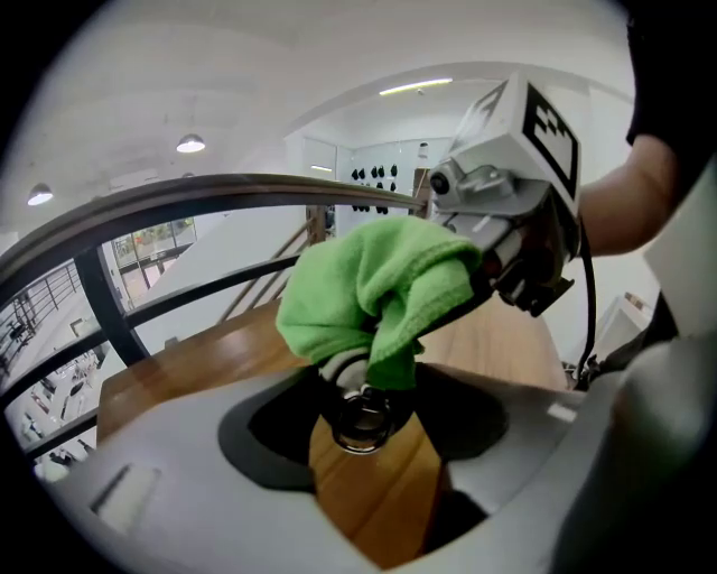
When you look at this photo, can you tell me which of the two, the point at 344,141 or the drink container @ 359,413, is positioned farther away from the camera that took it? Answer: The point at 344,141
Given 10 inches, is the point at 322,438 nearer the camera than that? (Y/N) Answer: Y
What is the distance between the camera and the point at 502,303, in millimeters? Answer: 370 millimeters
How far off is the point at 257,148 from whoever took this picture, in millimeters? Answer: 2284 millimeters
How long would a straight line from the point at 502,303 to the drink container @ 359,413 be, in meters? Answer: 0.48 meters
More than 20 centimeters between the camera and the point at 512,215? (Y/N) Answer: N
